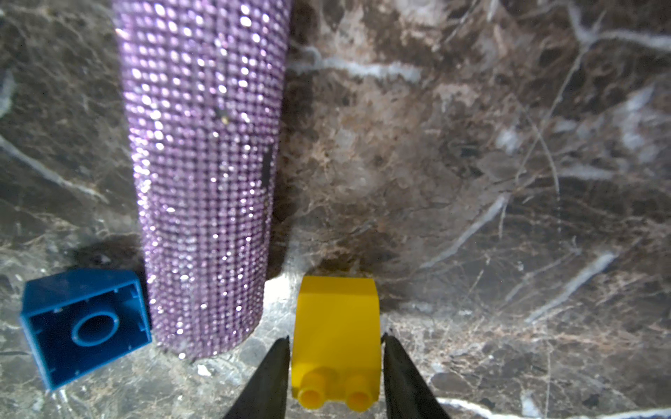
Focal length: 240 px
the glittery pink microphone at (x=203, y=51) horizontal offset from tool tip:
2.7 centimetres to the left
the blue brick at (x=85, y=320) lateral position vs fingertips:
9.9 centimetres to the left
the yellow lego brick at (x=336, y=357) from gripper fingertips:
1.3 centimetres
